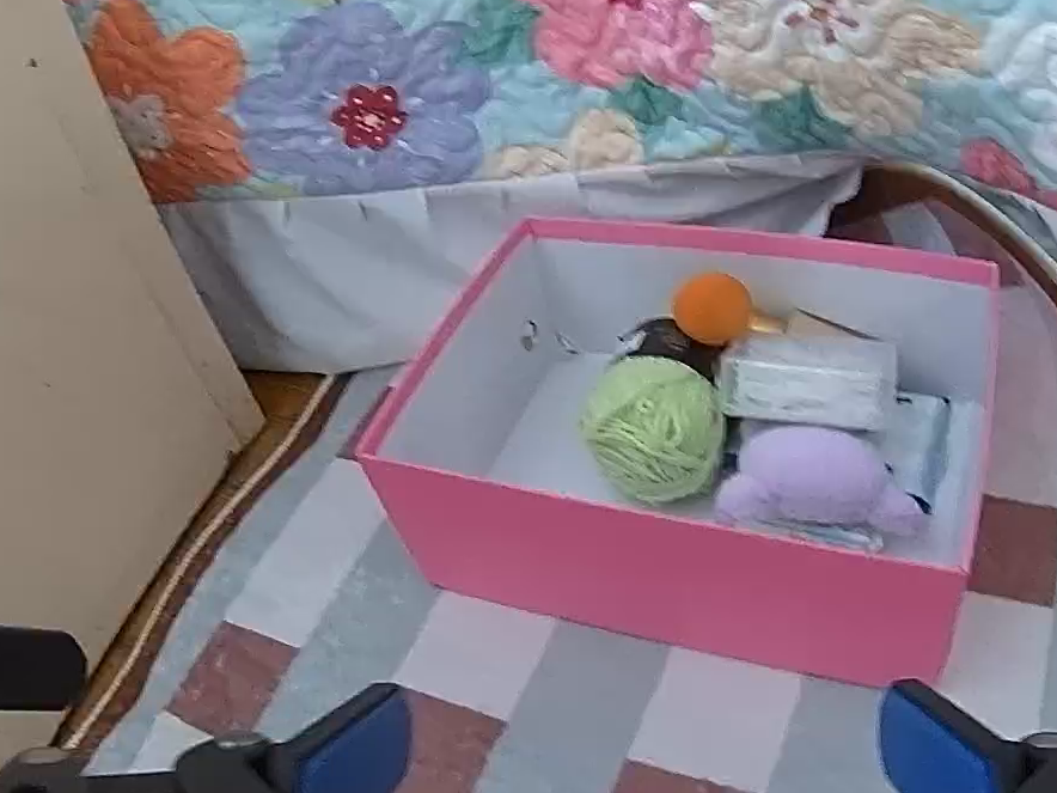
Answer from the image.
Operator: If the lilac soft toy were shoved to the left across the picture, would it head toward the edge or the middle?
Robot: the middle
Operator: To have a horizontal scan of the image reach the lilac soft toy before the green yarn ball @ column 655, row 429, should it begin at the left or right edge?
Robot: right
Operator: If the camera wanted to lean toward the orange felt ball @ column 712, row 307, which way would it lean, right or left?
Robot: right
